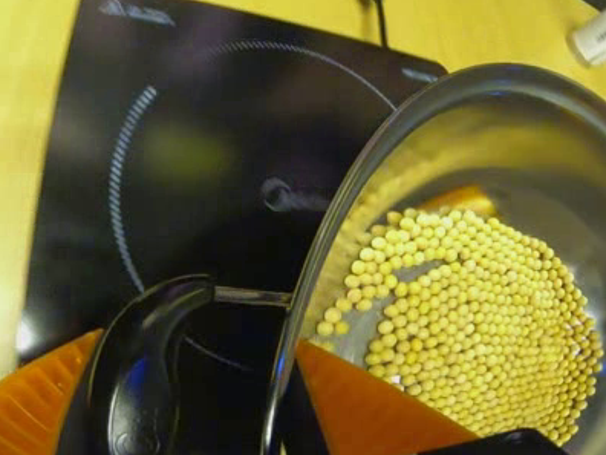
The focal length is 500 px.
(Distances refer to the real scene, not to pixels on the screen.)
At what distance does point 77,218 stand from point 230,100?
0.106 metres

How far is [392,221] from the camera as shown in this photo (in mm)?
223

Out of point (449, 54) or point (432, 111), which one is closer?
point (432, 111)

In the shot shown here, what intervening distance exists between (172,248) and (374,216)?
9.1 cm

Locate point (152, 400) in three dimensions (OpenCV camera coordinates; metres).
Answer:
(-0.033, 0.049, 0.108)

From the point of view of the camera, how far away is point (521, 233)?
25.3 centimetres

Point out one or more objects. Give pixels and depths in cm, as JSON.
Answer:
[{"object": "stainless steel pot", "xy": [576, 149], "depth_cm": 21.4}, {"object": "black induction cooktop", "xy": [193, 95], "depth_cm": 23.5}, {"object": "black side handle", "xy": [143, 409], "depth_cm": 10.6}]

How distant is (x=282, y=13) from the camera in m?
0.343

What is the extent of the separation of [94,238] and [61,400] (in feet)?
0.371

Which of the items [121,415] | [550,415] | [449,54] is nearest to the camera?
[121,415]

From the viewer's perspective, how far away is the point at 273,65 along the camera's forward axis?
0.865ft

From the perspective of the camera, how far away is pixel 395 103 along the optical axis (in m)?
0.305

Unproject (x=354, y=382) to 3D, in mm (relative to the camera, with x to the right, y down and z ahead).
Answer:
(15, 46, 121)

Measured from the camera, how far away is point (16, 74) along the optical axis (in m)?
0.230

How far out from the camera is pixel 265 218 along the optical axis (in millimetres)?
241

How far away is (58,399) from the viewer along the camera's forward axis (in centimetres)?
10.1

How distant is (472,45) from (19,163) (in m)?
0.436

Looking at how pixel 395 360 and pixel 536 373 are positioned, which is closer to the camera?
pixel 395 360
